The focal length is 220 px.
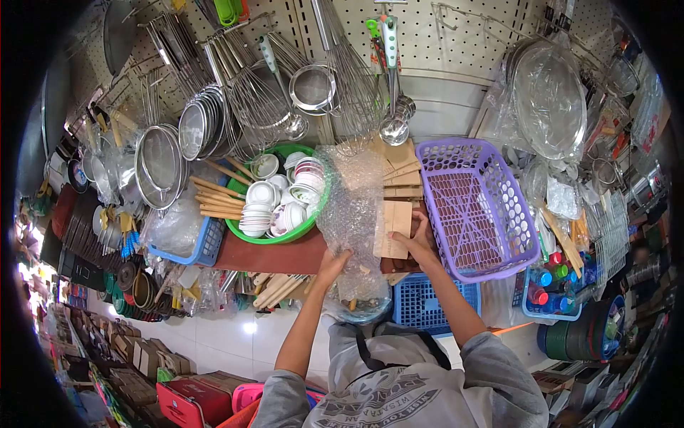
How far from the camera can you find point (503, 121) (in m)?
0.370

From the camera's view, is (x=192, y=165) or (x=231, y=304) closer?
(x=192, y=165)

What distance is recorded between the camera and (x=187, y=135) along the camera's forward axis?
375 millimetres

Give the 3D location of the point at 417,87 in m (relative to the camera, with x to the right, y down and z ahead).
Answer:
(0.196, -0.373, 0.541)

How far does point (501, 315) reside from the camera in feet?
2.588

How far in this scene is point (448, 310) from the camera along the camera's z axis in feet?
1.347

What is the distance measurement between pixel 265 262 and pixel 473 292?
0.925 m

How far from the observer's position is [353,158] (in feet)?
1.845

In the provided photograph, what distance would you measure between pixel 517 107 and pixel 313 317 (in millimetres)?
652

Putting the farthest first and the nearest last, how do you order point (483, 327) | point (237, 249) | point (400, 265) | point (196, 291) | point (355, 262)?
point (196, 291)
point (237, 249)
point (400, 265)
point (355, 262)
point (483, 327)

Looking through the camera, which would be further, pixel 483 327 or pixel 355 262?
pixel 355 262

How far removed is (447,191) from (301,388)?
71.9cm

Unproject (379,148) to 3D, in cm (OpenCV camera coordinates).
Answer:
(8.1, -18.9, 59.5)

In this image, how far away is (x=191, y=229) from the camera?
1.958ft

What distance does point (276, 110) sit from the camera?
0.431 m

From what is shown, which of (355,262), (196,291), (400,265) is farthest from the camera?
(196,291)

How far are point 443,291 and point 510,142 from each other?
377mm

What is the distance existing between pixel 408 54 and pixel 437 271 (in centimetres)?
50.1

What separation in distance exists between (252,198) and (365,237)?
0.319 m

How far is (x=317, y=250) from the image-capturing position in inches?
25.21

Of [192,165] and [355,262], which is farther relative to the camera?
[192,165]

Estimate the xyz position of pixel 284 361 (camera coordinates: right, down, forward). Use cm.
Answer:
(-13.6, 29.8, 36.1)

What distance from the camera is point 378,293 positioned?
924 mm
